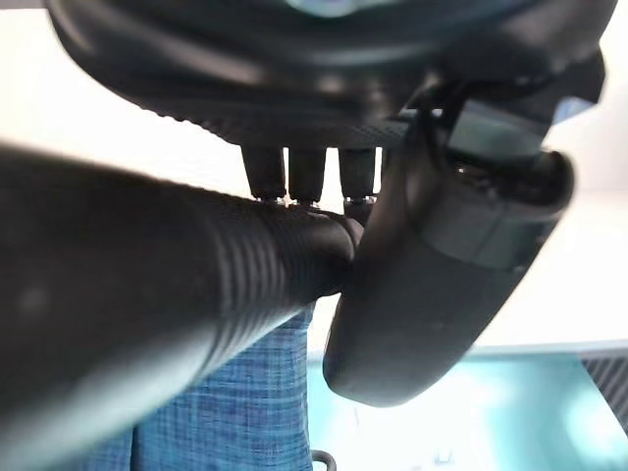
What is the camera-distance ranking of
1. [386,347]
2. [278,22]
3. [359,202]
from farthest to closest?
[359,202]
[386,347]
[278,22]

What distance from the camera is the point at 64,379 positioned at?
0.038 meters

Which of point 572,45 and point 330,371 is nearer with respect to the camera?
point 572,45

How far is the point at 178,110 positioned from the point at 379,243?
0.155 feet

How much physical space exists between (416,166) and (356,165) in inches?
3.26

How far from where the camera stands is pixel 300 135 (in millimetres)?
79

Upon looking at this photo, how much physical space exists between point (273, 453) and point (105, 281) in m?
0.151

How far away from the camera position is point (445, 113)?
1.95 inches

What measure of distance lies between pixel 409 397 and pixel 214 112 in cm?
8.5

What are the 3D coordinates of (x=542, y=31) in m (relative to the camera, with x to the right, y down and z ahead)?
(0.029, -0.029, 0.040)

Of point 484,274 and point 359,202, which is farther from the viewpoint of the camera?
point 359,202

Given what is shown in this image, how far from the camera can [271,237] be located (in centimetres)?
6.7

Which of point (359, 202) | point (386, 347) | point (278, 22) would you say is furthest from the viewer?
point (359, 202)

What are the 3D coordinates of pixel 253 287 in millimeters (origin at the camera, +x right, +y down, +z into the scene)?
(-16, 9, 63)

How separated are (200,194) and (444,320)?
56mm

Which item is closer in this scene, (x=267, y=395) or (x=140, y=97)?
(x=140, y=97)

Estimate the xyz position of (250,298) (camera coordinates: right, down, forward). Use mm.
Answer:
(-16, 11, 62)

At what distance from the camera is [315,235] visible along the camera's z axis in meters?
0.083

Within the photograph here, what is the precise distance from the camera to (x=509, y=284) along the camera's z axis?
54 mm

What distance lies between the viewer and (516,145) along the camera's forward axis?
0.049 m

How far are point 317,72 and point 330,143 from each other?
0.044 meters

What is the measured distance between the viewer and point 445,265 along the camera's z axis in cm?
5.4

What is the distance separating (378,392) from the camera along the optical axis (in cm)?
8.2
